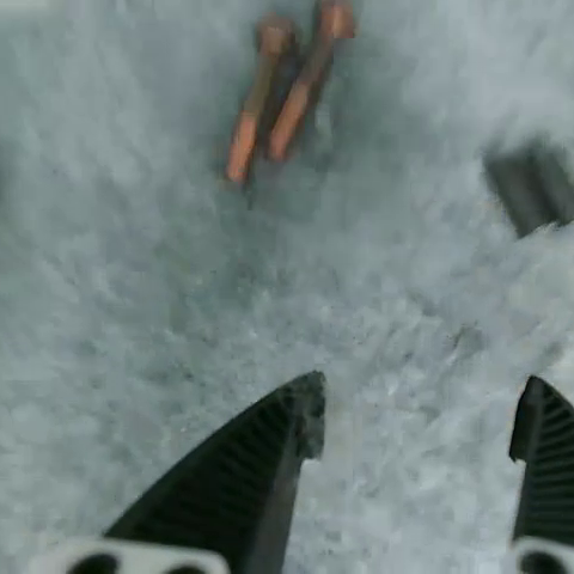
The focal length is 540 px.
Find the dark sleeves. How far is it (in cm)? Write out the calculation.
Position in the image: (535, 184)
Edges: (502, 203), (564, 169)
Size in the image = sqrt((564 - 502)**2 + (203 - 169)**2) = 71 px
Actual size ~ 3.0 cm
Distance from the camera = focal length * actual size / size in the image = 540 * 3.0 / 71 = 22.8 cm
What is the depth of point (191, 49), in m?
0.240
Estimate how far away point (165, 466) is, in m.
0.213
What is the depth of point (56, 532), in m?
0.206
